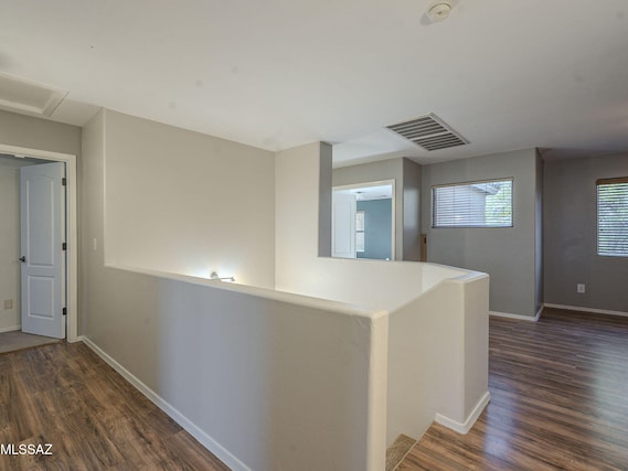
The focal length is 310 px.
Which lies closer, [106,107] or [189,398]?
[189,398]

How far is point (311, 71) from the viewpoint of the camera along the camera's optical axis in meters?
2.37

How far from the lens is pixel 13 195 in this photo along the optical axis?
3.97m

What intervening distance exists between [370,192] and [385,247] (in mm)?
1984

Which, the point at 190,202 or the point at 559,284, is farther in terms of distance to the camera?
the point at 559,284

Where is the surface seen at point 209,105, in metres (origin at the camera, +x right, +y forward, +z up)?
(-1.01, 3.00, 1.25)

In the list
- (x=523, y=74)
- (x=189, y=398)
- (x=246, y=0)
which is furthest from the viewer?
(x=523, y=74)

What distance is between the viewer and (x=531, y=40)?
1.99 metres

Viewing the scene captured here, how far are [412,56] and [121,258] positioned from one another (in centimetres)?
315

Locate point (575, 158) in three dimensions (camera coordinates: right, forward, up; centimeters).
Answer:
(417, 509, 123)

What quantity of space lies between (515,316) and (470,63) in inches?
153

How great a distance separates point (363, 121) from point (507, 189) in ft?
9.14

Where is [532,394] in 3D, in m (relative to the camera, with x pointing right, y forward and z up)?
(1.70, 2.48, -1.24)

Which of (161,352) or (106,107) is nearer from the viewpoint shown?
(161,352)

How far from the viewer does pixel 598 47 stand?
2072mm

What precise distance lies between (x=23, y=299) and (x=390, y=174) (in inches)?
210

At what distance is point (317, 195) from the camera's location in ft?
13.7

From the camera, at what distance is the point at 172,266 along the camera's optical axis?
355 centimetres

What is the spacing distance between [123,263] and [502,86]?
384 centimetres

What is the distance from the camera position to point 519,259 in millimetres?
4648

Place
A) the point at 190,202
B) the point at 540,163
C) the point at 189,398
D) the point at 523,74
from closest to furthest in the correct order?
the point at 189,398 < the point at 523,74 < the point at 190,202 < the point at 540,163

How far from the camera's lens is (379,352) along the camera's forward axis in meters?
1.14

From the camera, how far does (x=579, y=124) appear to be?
3.53m
